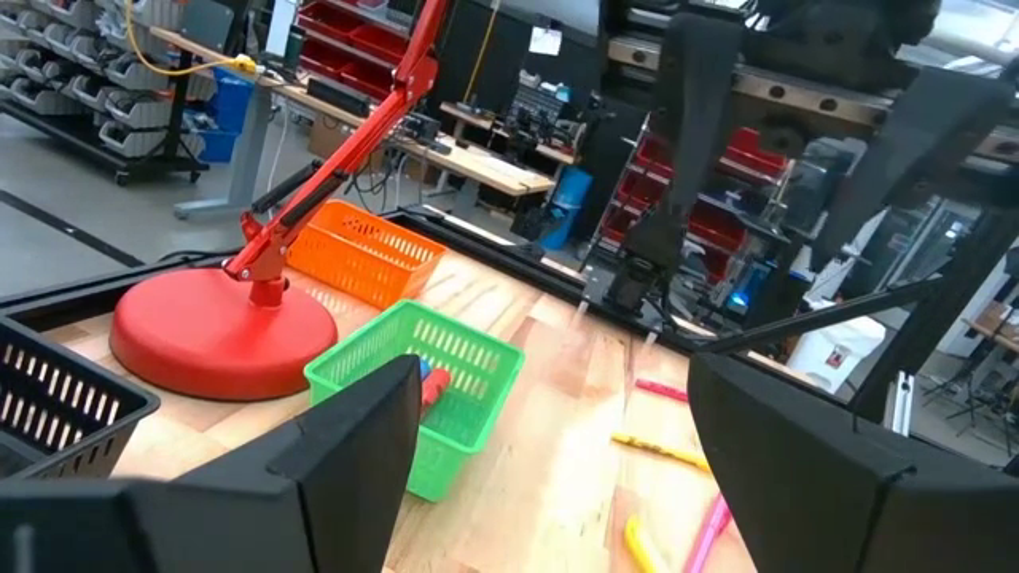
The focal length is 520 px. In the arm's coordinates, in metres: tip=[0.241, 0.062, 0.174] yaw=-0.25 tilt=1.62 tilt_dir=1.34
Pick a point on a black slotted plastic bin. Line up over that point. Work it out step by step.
Black slotted plastic bin: at (72, 408)
Where the gripper would land: below the picture
Error right in the picture ≈ -0.182 m
Error up in the picture ≈ 0.121 m
Picture right, in the arm's axes = (cos(yaw), sin(yaw)) = (cos(-0.25), sin(-0.25)) = (0.969, -0.247)
Picture up, in the arm's axes = (-sin(yaw), cos(yaw)) = (0.247, 0.969)
Move = error right · picture right + error up · picture up = -0.182 · (0.969, -0.247) + 0.121 · (0.247, 0.969) = (-0.146, 0.162) m
New position = tip + move = (0.241, 0.062) + (-0.146, 0.162) = (0.095, 0.224) m
Length of the move = √((-0.146)² + 0.162²) = 0.218 m
Already lined up (within 0.02 m)? 0.218 ≥ 0.02, so no
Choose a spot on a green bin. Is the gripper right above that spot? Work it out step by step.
Green bin: at (411, 328)
Where the gripper would land: below the picture
Error right in the picture ≈ -0.052 m
Error up in the picture ≈ 0.311 m
Picture right, in the arm's axes = (cos(yaw), sin(yaw)) = (cos(-0.25), sin(-0.25)) = (0.969, -0.247)
Picture up, in the arm's axes = (-sin(yaw), cos(yaw)) = (0.247, 0.969)
Move = error right · picture right + error up · picture up = -0.052 · (0.969, -0.247) + 0.311 · (0.247, 0.969) = (0.026, 0.314) m
New position = tip + move = (0.241, 0.062) + (0.026, 0.314) = (0.267, 0.376) m
Length of the move = √(0.026² + 0.314²) = 0.315 m
Lined up (within 0.02 m)? 0.315 ≥ 0.02, so no
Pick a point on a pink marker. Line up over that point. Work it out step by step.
Pink marker: at (717, 519)
Where the gripper would land: below the picture
Error right in the picture ≈ 0.231 m
Error up in the picture ≈ 0.240 m
Picture right, in the arm's axes = (cos(yaw), sin(yaw)) = (cos(-0.25), sin(-0.25)) = (0.969, -0.247)
Picture up, in the arm's axes = (-sin(yaw), cos(yaw)) = (0.247, 0.969)
Move = error right · picture right + error up · picture up = 0.231 · (0.969, -0.247) + 0.240 · (0.247, 0.969) = (0.283, 0.176) m
New position = tip + move = (0.241, 0.062) + (0.283, 0.176) = (0.524, 0.238) m
Length of the move = √(0.283² + 0.176²) = 0.333 m
Already lined up (within 0.02 m)? 0.333 ≥ 0.02, so no
